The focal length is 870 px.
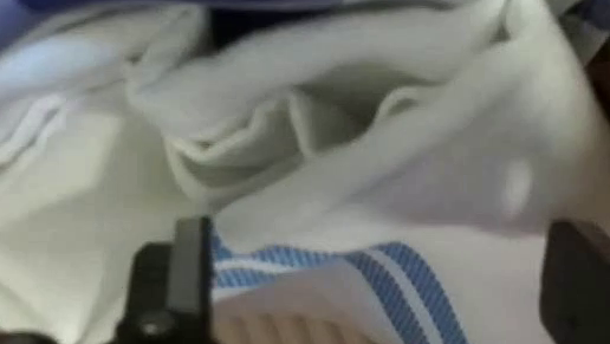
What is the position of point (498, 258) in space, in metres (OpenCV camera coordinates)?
(0.040, 0.018, 0.188)

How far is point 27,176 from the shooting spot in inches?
7.49

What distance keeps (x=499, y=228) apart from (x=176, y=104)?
6.6cm

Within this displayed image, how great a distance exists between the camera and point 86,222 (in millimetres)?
198

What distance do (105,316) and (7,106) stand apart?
5.1cm

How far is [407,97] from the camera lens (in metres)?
0.148

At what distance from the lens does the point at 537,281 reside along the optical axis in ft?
0.629

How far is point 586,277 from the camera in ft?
0.520

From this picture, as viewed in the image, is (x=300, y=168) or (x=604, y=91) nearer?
(x=300, y=168)

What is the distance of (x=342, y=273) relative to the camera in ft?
0.756

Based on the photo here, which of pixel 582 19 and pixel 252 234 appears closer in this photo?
pixel 252 234

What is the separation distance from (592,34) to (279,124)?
7.4 cm

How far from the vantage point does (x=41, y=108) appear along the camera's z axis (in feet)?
0.609

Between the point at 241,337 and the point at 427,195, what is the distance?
0.633 ft

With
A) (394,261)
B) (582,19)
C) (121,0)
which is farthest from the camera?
(394,261)

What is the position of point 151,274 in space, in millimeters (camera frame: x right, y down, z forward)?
(-25, 17, 141)

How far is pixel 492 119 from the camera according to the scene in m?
0.145

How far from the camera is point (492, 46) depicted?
142 mm

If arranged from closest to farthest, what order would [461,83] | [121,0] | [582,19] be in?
1. [121,0]
2. [461,83]
3. [582,19]

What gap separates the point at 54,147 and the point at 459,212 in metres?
0.090

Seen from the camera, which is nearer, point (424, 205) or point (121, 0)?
point (121, 0)

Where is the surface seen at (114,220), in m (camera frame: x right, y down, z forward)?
(-0.045, 0.011, 0.201)

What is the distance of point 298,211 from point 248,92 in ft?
0.075
